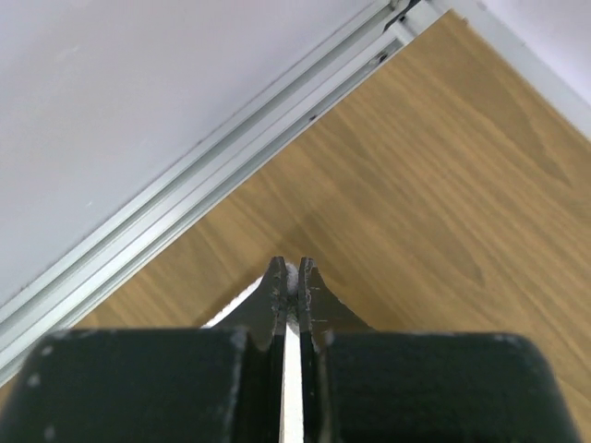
What's the range from the camera to the spot at pixel (x=33, y=185)?
[a] 20.4 cm [b] 80.3 cm [c] 10.3 cm [d] 40.5 cm
Answer: a
What's the range from the camera to the spot at pixel (x=505, y=323)?
[a] 3.8 cm [b] 12.7 cm [c] 7.0 cm [d] 23.3 cm
Answer: d
What's the range from the camera to the spot at pixel (x=353, y=187)?
[a] 37.5 cm [b] 25.0 cm
Answer: b
What's the range from the camera to the spot at pixel (x=251, y=44)?
[a] 46.4 cm [b] 23.7 cm
Answer: b
